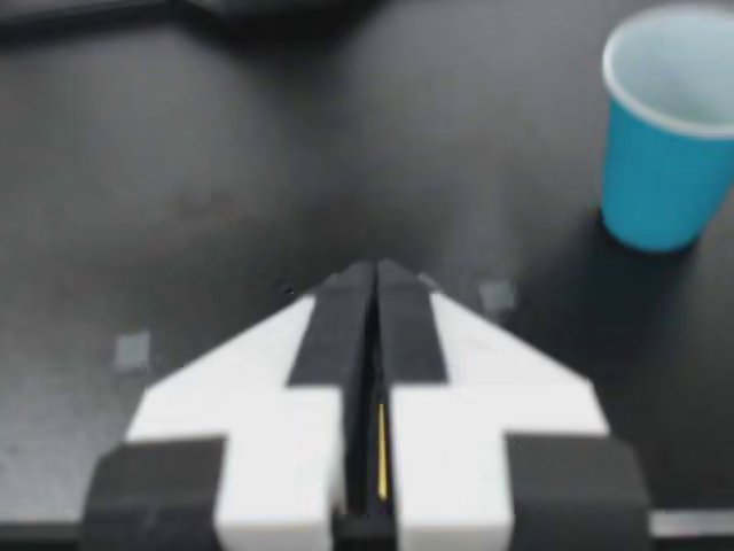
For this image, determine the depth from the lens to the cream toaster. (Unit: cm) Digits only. not in view
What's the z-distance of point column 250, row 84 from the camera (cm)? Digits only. 55.9
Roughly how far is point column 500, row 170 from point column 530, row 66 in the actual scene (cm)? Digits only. 11.2
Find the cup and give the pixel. column 669, row 142
